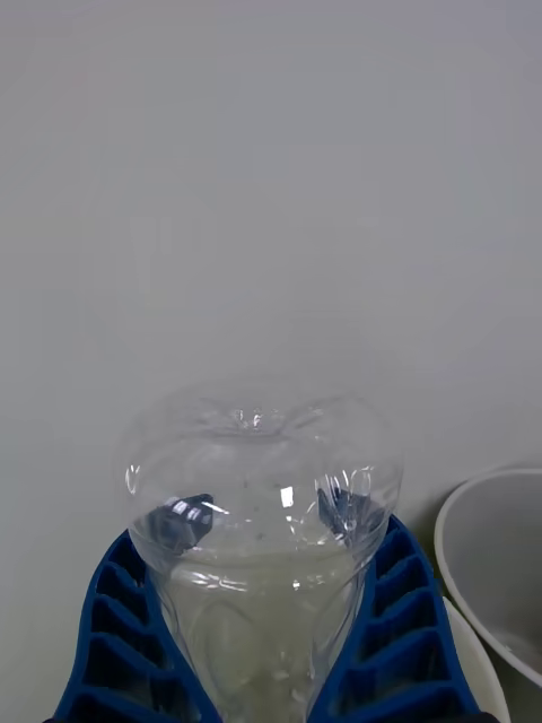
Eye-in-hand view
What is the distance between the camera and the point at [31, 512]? approx. 26.9 centimeters
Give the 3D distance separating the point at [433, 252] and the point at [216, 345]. approx. 16.7 centimeters
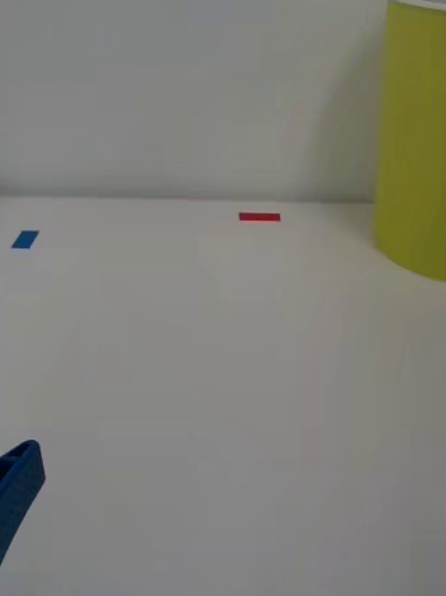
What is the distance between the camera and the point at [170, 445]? approx. 34.3 centimeters
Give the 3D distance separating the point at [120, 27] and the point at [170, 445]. approx. 42.4 centimeters
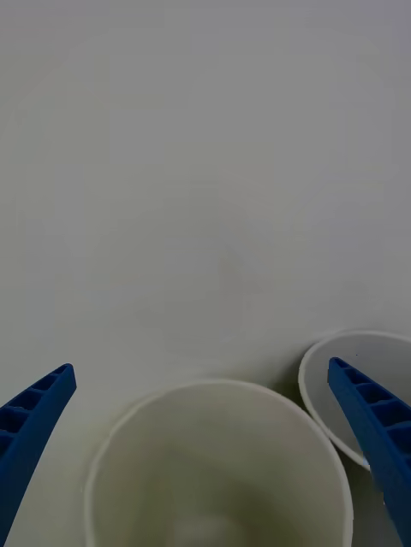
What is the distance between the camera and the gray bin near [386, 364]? approx. 44.4 centimeters
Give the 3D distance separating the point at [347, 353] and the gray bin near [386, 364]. approx. 6.2 centimeters
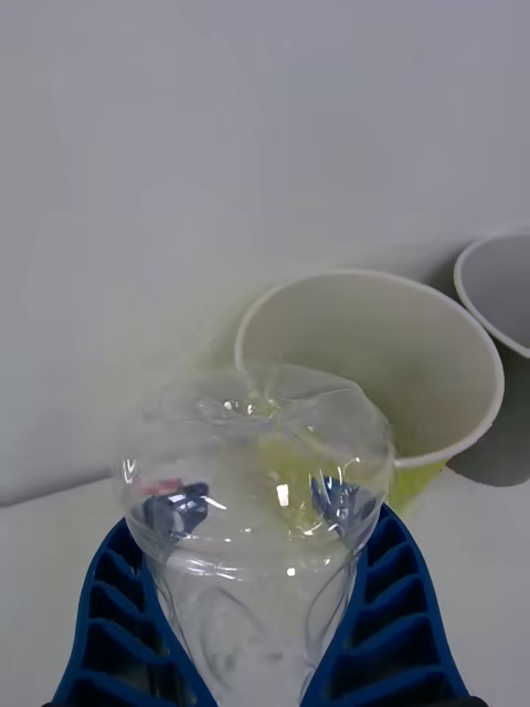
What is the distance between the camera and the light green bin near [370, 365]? approx. 45.9 centimeters
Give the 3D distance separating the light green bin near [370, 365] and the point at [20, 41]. approx. 37.8 centimeters
